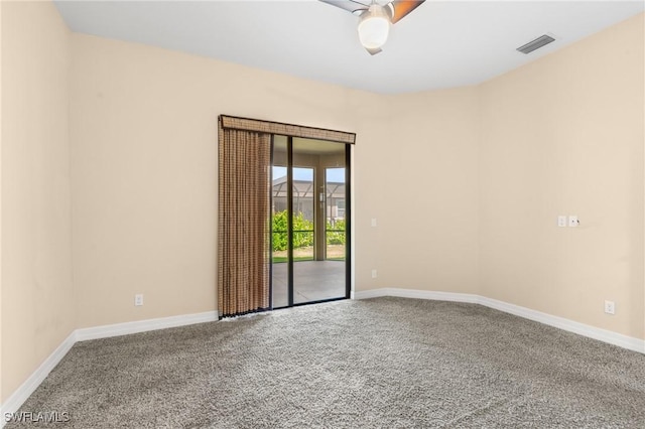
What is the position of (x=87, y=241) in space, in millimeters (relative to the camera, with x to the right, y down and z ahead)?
(-2359, 268, 3072)

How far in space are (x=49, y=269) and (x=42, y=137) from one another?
106 centimetres

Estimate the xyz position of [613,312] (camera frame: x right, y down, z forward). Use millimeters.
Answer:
(2852, 964, 3006)

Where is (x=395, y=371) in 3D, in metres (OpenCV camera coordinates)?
(0.58, 1.25, 2.45)

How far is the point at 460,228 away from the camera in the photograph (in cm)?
444

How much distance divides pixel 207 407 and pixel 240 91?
3.32m

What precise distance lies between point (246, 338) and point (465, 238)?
10.7 ft

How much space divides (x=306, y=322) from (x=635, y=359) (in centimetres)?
304

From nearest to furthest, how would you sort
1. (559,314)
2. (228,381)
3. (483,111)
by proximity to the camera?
(228,381), (559,314), (483,111)

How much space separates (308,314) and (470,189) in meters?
2.85

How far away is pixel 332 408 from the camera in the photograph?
6.50 feet

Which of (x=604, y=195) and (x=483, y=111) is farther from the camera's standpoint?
(x=483, y=111)

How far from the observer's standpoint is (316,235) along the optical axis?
516cm

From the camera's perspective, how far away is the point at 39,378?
2.26 m

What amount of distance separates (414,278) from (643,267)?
244 cm

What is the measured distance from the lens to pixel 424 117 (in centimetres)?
459

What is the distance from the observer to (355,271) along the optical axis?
4531mm

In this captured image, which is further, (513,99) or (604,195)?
(513,99)

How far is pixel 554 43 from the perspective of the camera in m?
3.30

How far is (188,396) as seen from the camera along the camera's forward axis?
210cm

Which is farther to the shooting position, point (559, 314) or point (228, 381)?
point (559, 314)

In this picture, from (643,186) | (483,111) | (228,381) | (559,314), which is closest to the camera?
(228,381)

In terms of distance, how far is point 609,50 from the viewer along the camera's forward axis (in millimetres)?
3035
